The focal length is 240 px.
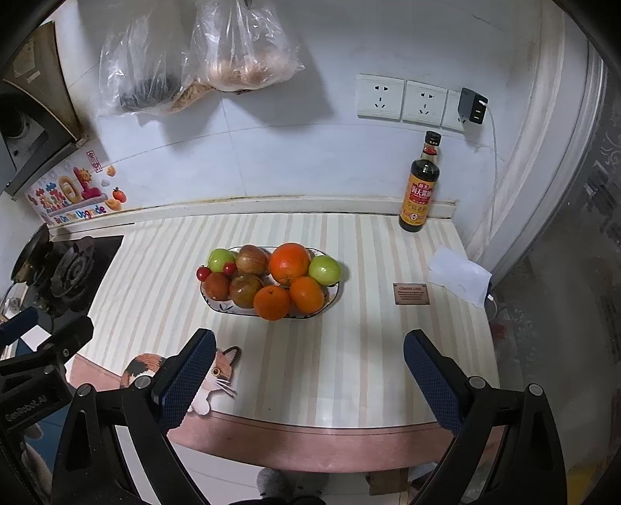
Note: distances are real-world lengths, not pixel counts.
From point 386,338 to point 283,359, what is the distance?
18.1 cm

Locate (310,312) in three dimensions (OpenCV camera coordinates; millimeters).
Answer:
(0, 78, 390)

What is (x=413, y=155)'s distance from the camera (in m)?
0.45

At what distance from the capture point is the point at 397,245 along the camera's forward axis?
0.52 m

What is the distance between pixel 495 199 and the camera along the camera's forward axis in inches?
15.64

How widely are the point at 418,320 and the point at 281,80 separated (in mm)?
465

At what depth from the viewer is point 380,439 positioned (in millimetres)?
290

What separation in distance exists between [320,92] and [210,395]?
56.9cm

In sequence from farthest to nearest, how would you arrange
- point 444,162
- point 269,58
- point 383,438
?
point 444,162 → point 383,438 → point 269,58

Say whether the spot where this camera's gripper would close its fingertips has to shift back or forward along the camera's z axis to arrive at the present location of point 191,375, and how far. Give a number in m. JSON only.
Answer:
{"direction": "back", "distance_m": 0.046}

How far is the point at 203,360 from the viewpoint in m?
0.10

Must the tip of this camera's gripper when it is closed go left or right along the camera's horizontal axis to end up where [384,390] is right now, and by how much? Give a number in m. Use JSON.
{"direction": "right", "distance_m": 0.118}

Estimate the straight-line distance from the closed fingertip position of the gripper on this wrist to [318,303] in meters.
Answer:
0.26

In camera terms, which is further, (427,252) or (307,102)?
(427,252)

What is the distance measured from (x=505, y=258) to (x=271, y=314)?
56.2 cm

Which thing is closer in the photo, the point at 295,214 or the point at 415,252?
the point at 415,252

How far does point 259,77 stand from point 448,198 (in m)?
0.51

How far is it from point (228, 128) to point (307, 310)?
393 mm

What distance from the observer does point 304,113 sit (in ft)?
1.30

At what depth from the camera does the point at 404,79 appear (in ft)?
1.03

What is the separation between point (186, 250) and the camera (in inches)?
21.43

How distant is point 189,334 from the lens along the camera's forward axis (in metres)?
0.41

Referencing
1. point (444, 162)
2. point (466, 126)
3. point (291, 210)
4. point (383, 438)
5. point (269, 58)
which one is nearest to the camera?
point (269, 58)

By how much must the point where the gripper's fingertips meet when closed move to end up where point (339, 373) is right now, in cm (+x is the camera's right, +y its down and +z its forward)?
(4.7, 14.1, 23.5)

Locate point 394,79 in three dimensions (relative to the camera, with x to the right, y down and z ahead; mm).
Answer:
(149, -327, 316)

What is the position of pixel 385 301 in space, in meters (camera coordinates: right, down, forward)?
(0.141, 0.069, 0.438)
